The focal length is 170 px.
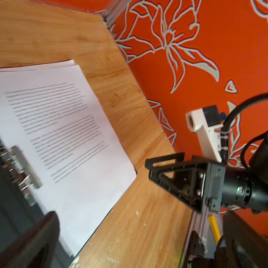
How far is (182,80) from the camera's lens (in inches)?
23.56

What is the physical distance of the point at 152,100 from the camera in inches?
27.15

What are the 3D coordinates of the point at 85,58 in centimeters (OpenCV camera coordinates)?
(-13.1, -19.2, 45.0)

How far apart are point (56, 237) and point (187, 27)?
0.61 metres

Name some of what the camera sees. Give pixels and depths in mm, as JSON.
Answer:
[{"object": "files", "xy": [57, 124], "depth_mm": 330}]

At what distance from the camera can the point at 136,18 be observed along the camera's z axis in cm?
59.6

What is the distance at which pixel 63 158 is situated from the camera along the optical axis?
0.32 meters

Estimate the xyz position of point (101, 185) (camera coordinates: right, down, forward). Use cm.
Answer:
(-6.7, 9.8, 35.7)

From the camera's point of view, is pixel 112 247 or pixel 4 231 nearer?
pixel 4 231

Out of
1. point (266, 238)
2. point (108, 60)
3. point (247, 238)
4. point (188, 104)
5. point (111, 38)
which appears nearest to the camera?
point (247, 238)

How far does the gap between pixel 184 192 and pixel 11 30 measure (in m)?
0.42

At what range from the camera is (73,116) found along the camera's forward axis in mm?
363

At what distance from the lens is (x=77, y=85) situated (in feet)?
1.29

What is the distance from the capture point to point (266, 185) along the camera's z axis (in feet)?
0.82

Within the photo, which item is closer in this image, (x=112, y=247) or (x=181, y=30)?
(x=112, y=247)

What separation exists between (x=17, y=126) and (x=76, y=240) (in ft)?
0.65

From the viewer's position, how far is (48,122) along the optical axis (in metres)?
0.32

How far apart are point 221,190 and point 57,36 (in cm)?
45.8
